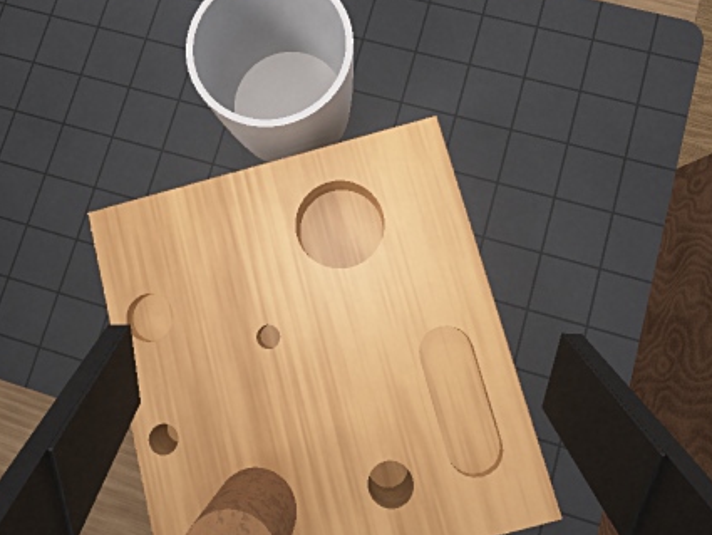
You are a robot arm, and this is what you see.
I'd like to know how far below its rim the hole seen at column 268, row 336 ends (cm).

1.0 centimetres

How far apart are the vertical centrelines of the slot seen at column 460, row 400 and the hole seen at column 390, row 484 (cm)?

4.8 centimetres

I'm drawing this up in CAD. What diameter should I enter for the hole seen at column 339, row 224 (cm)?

4.2 centimetres

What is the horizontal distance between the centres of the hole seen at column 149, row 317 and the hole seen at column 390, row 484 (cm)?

13.3 centimetres

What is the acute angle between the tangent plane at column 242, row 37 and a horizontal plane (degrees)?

88°

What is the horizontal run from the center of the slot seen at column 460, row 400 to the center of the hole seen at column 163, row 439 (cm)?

13.5 centimetres

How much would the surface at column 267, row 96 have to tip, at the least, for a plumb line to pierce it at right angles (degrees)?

0°

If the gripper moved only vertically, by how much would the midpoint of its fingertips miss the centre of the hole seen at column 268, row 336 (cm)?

3.9 centimetres

